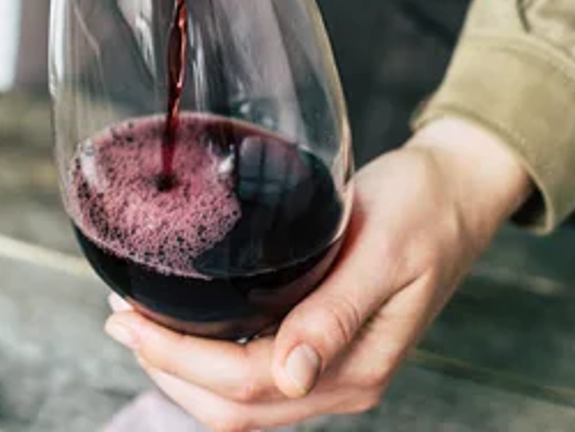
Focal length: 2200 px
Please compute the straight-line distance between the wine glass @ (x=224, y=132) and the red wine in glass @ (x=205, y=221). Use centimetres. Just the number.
2.8

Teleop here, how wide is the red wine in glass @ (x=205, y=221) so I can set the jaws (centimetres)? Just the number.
8.5

